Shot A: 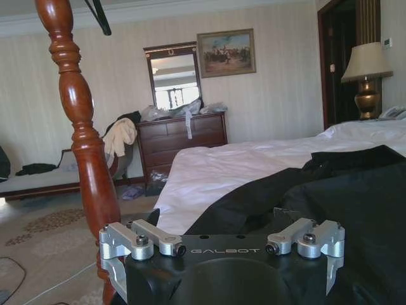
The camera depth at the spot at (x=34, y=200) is 3.49 m.
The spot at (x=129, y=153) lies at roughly 3.23 m from the camera.
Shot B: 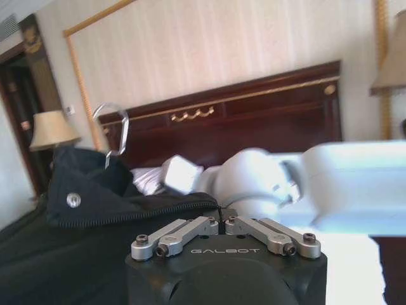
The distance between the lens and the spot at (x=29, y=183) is 3.36 m.
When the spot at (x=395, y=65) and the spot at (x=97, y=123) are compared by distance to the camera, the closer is the spot at (x=395, y=65).
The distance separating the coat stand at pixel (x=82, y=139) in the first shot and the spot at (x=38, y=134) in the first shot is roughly 3.66 m.
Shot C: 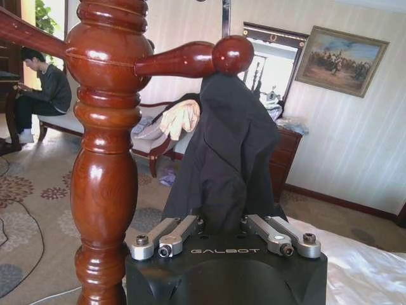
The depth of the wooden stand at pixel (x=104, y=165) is 0.28 m.
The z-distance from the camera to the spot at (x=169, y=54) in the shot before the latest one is 1.85 m.
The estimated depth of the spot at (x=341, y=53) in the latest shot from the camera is 2.83 m.
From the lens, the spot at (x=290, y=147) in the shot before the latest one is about 1.58 m away.
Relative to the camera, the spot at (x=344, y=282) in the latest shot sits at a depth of 1.10 m.
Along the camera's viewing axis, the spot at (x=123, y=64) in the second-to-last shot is 2.07 m out.
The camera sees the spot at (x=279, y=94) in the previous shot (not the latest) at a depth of 1.52 m.
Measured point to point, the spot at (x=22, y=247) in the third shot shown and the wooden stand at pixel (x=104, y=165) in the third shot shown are 1.84 m apart.
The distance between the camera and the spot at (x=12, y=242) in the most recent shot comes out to 1.66 m.
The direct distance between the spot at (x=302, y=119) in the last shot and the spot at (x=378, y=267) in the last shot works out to 2.18 m.
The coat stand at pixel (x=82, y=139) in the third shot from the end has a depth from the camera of 0.68 m.
